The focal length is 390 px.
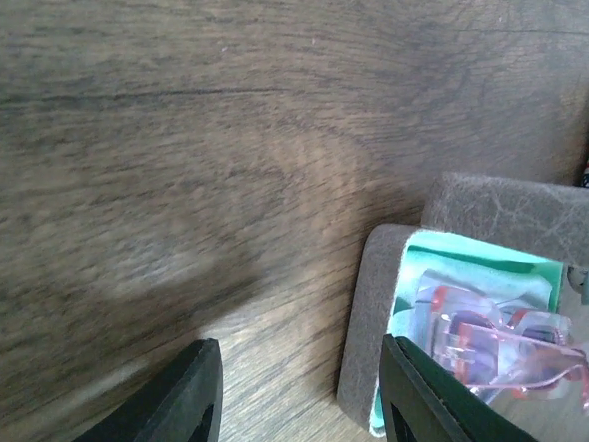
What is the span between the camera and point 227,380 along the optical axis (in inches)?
4.06

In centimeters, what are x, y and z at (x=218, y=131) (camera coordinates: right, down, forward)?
(-1.8, -2.1, 9.2)

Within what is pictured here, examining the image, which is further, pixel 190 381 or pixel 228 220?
pixel 228 220

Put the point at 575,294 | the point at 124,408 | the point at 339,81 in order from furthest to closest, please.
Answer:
the point at 575,294 > the point at 339,81 > the point at 124,408

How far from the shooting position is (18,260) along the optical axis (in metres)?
0.071

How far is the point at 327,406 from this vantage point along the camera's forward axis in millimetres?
130

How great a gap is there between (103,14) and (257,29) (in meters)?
0.035

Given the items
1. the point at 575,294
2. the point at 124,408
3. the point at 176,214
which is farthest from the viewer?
the point at 575,294

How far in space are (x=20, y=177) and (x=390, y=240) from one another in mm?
94

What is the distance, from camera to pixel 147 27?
7.9cm

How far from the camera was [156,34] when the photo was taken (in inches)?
3.14

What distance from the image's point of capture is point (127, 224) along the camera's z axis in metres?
0.082

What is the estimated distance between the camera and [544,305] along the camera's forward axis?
0.684 feet

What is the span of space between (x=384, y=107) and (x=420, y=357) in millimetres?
81

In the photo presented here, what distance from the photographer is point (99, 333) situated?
0.266ft

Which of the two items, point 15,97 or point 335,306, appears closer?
point 15,97

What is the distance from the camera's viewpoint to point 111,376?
0.084 m

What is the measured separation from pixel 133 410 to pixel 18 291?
0.105 feet

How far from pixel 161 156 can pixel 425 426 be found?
72 millimetres

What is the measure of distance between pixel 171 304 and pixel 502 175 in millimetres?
167

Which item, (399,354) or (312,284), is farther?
(312,284)

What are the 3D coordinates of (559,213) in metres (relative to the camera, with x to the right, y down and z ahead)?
(0.059, -0.002, 0.086)

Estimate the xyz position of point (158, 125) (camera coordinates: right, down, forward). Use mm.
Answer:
(-29, -20, 83)
